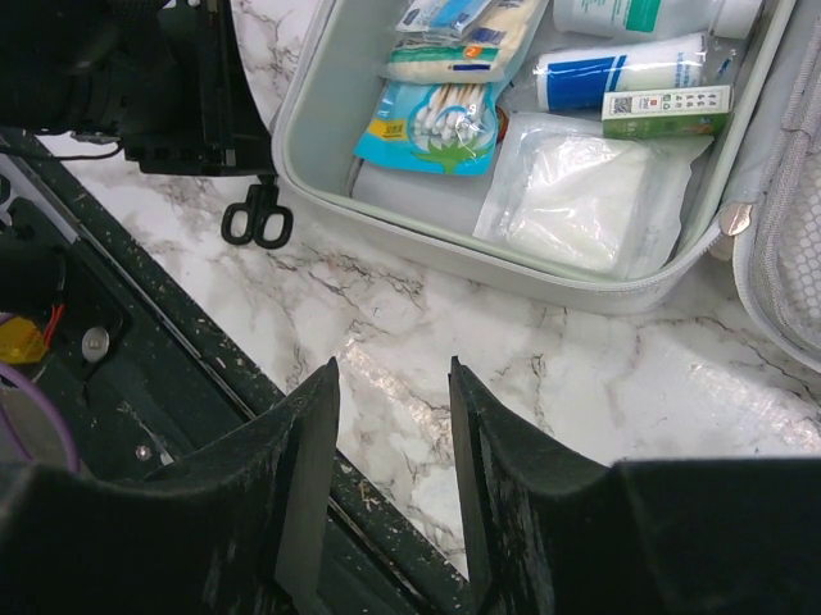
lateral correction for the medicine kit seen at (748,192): right
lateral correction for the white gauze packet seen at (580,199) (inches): right 3.8
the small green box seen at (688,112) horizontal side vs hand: right
